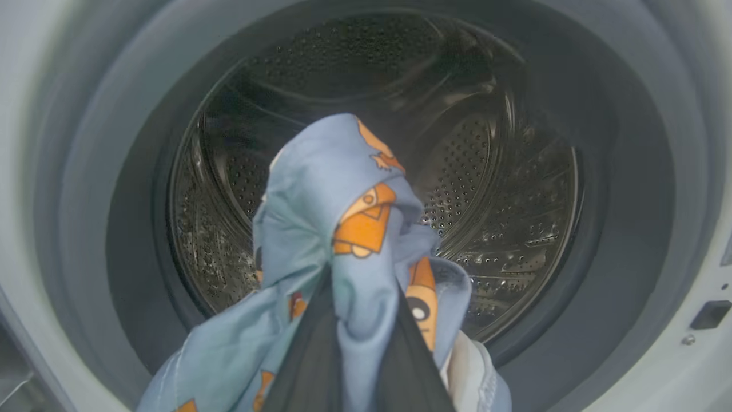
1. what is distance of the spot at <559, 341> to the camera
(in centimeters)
20.6 cm
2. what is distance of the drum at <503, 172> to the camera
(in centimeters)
41.8 cm
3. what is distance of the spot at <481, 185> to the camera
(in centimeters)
45.7 cm
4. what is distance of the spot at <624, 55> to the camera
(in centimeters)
9.9 cm
